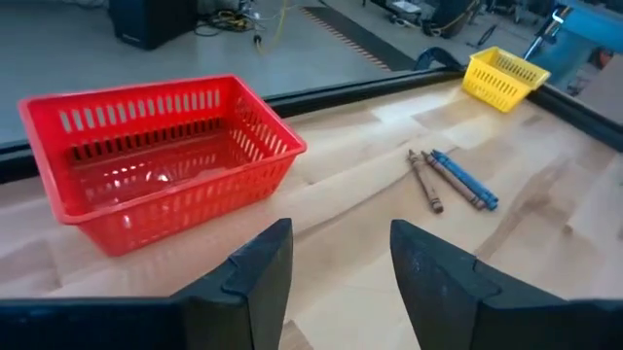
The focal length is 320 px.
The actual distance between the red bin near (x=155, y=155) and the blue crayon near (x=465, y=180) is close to 31.0 centimetres.
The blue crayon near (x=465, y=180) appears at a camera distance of 34.3 centimetres.
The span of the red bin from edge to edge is 15.3 centimetres.
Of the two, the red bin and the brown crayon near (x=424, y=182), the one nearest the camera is the red bin.
